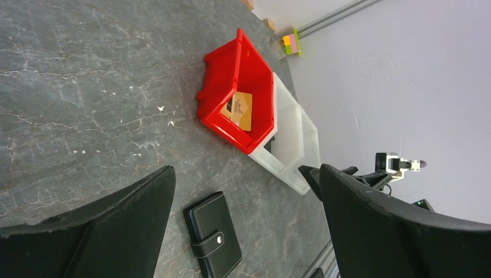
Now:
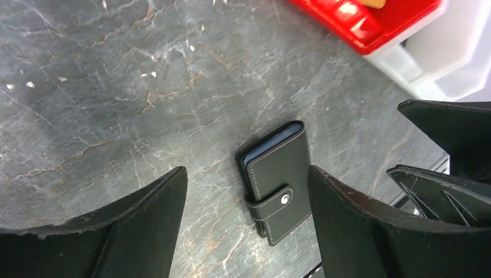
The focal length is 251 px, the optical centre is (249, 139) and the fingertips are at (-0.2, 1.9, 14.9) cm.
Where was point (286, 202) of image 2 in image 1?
[221, 243]
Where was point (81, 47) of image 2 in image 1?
[109, 137]
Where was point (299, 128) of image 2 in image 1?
[220, 193]
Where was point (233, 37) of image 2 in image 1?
[177, 141]
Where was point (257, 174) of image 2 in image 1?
[199, 218]
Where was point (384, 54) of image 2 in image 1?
[258, 154]
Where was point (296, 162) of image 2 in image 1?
[222, 215]
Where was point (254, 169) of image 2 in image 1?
[197, 215]
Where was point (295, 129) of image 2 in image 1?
[217, 194]
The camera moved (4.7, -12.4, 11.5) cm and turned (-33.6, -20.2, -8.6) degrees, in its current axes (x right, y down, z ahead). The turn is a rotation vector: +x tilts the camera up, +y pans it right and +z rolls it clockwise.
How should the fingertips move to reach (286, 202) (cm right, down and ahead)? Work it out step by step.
In image 1: (221, 243)
Lens distortion: small
Corrected for the turn = (221, 243) rotated by (33.6, 20.2, 8.6) degrees = (309, 91)
Disparity in y = 91 - 202 = -111 px
Pixels from centre = 91 - 139 = -48 px
Depth = (focal length · move down - pixels from centre · move ahead) / disparity = (251 · (-12.4) - (-48) · 11.5) / (-111) = (-3112.4 - (-552)) / (-111) = -2560.4 / (-111) = 23.1 cm
Right of the camera = (x - centre x) · depth / focal length = (286 - 249) · 23.1 / 251 = 3.4 cm
Down from the camera = (y - centre y) · depth / focal length = (202 - 139) · 23.1 / 251 = 5.8 cm
Offset = (right, down, depth) - fingertips = (3.4, 5.8, 23.1) - (-0.2, 1.9, 14.9) = (3.6, 3.9, 8.2) cm
Between the fingers? no
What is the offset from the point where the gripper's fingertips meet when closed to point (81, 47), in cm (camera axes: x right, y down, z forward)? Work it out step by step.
In image 1: (109, 137)
Lens distortion: small
Corrected for the turn = (109, 137) rotated by (33.6, 20.2, 8.6) degrees = (208, -38)
Disparity in x = 208 - 81 = 127 px
Pixels from centre = 208 - 249 = -41 px
Depth = (focal length · move right - pixels from centre · move ahead) / disparity = (251 · 4.7 - (-41) · 11.5) / 127 = (1179.7 - (-471.5)) / 127 = 1651.2 / 127 = 13.0 cm
Right of the camera ≈ -8.8 cm
Down from the camera ≈ -4.9 cm
Offset = (right, down, depth) - fingertips = (-8.8, -4.9, 13.0) - (-0.2, 1.9, 14.9) = (-8.6, -6.8, -1.9) cm
Between the fingers? no
